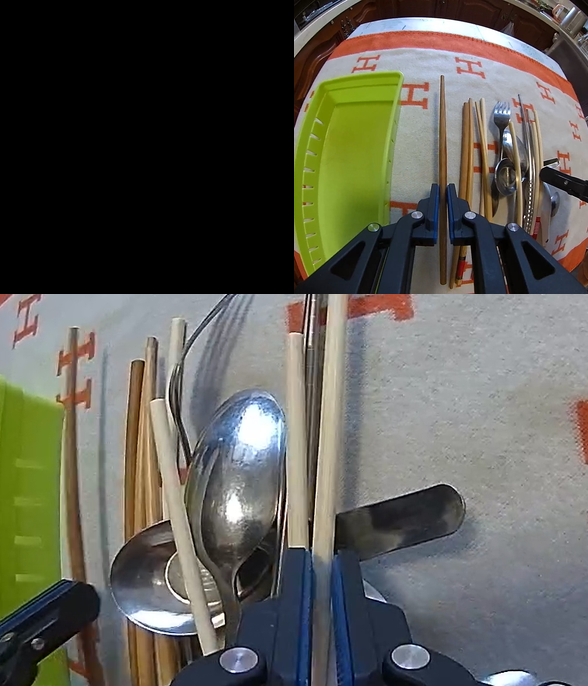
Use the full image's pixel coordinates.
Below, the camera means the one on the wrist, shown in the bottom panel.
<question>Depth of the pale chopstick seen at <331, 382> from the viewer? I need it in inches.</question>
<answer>approx. 5.4 in</answer>
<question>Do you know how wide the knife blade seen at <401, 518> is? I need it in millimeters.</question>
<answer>approx. 14 mm</answer>
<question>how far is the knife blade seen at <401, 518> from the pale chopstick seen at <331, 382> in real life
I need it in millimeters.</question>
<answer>approx. 44 mm</answer>
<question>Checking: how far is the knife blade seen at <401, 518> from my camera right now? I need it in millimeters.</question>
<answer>approx. 124 mm</answer>
